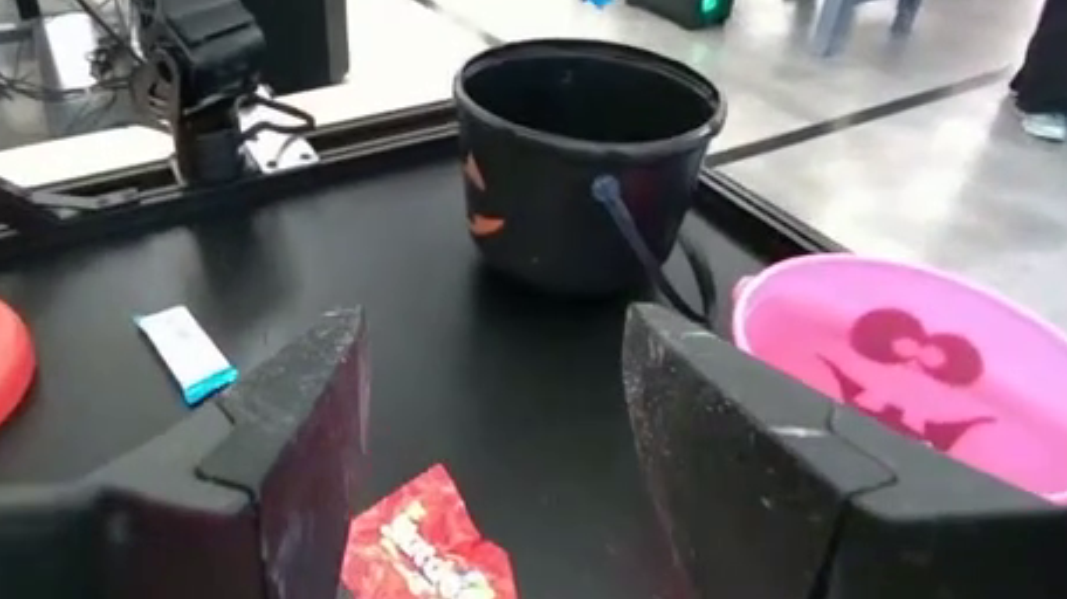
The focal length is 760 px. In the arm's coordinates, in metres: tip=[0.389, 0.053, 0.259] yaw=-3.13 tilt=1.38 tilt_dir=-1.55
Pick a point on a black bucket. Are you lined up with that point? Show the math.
Black bucket: at (588, 162)
Where the gripper would land if lowered straight down: below the image
Gap right in the image ≈ 0.075 m
Gap up in the image ≈ 0.303 m
Image right, in the arm's axes = (cos(yaw), sin(yaw)) = (cos(-3.13), sin(-3.13)) = (-1.000, -0.012)
Image up, in the arm's axes = (-sin(yaw), cos(yaw)) = (0.012, -1.000)
Move = gap right × image right + gap up × image up = 0.075 × (-1.000, -0.012) + 0.303 × (0.012, -1.000) = (-0.071, -0.304) m
Goal = tip + move = (0.389, 0.053) + (-0.071, -0.304) = (0.318, -0.251) m
Distance to move = √((-0.071)² + (-0.304)²) = 0.312 m
Lined up (within 0.02 m)? 0.312 ≥ 0.02, so no
